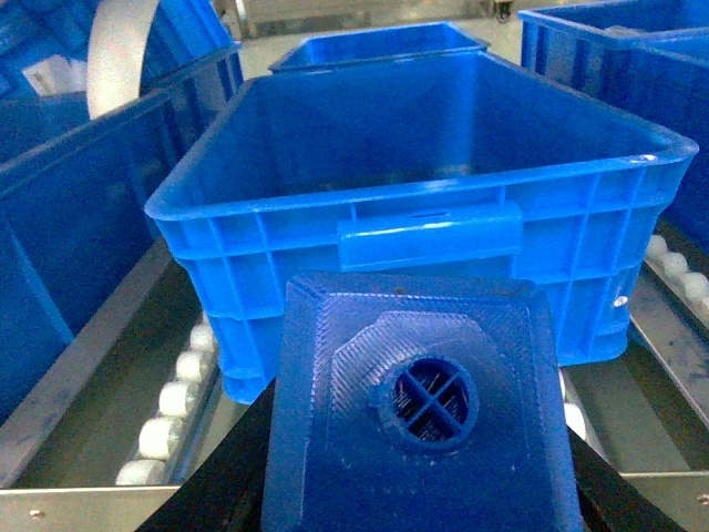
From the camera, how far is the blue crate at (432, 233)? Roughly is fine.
24 centimetres
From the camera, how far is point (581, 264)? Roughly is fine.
28 centimetres
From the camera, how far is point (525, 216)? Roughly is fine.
25 centimetres
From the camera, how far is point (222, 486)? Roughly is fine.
6 centimetres
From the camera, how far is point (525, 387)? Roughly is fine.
7 centimetres
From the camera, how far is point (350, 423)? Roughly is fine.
6 centimetres
